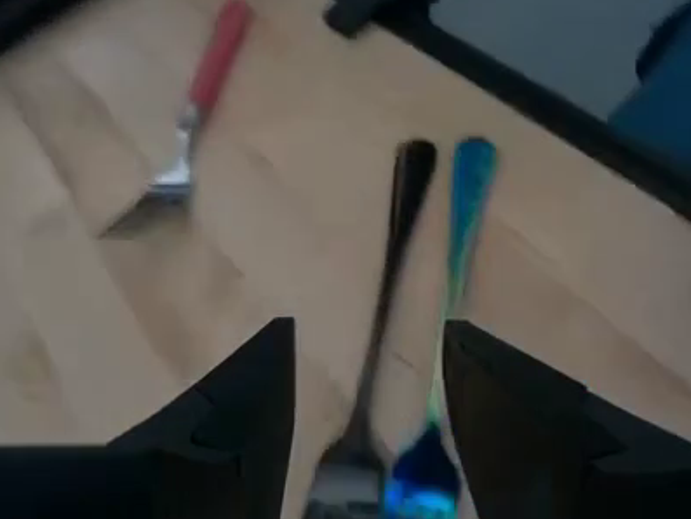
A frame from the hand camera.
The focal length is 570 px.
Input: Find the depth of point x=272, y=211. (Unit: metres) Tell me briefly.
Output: 0.269 meters.
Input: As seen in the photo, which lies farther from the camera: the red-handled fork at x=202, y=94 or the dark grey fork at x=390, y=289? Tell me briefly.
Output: The red-handled fork is further.
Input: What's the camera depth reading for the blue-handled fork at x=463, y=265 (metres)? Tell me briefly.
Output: Maybe 0.235 meters.
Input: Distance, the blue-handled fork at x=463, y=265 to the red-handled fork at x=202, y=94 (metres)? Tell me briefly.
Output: I'd say 0.176 meters.
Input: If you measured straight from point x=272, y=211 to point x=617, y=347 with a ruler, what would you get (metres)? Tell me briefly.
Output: Looks like 0.158 meters.
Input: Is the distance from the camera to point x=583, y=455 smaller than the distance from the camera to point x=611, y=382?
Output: yes
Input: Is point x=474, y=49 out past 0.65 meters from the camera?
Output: no
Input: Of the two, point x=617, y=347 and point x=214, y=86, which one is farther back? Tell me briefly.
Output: Point x=214, y=86, by depth.
